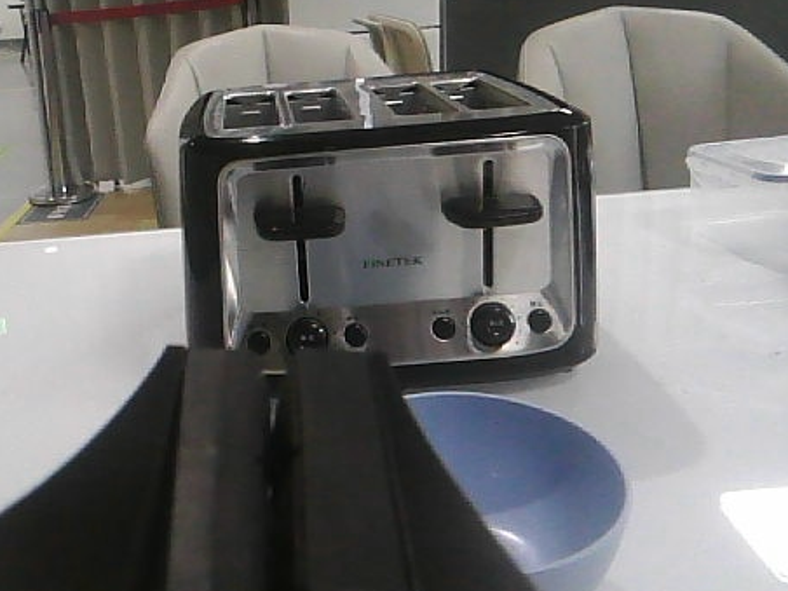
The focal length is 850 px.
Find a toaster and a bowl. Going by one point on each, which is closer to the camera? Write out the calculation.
Toaster: pixel (405, 215), depth ~ 51.5 cm
Bowl: pixel (541, 480), depth ~ 41.0 cm
Comparison: 41.0 < 51.5
Closer: bowl
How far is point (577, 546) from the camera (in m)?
0.369
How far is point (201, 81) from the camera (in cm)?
148.0
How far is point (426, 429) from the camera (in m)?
0.428
